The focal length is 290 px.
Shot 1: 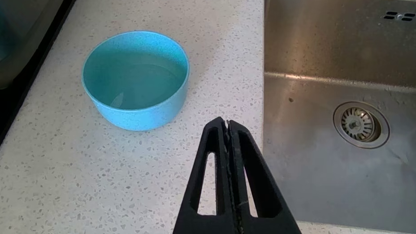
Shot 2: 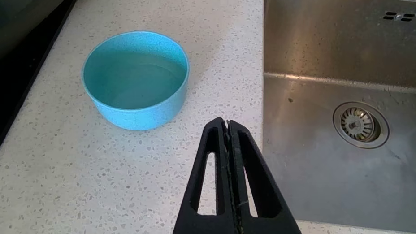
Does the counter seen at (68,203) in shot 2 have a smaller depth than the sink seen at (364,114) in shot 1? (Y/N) Y
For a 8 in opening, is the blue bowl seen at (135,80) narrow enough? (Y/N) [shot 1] Y
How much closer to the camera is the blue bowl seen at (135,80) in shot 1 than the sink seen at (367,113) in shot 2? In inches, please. 6.2
